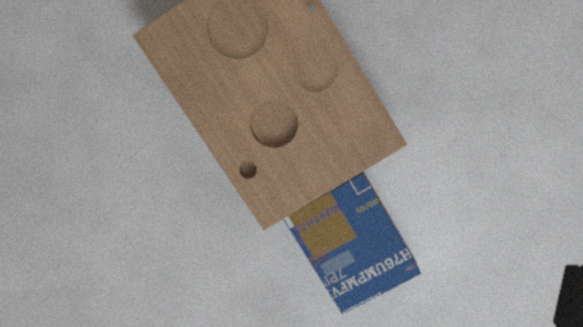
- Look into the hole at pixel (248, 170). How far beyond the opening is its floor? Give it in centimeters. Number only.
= 1.3
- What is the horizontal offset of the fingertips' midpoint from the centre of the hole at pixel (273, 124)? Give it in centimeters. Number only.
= 2.9
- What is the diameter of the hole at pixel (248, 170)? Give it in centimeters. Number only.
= 1.4
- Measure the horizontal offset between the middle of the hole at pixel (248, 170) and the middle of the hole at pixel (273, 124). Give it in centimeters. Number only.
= 4.1
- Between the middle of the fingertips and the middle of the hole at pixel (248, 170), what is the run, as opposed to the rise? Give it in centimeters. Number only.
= 7.0
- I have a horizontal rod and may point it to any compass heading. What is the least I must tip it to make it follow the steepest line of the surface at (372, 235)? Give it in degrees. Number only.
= 0
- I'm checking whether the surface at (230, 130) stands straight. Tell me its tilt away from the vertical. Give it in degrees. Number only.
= 90
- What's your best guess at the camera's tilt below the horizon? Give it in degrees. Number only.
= 77
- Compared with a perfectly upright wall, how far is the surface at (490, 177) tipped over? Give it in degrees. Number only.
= 90
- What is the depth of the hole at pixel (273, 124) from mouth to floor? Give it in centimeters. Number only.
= 1.1
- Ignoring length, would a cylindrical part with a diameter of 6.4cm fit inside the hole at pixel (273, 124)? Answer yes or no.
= no
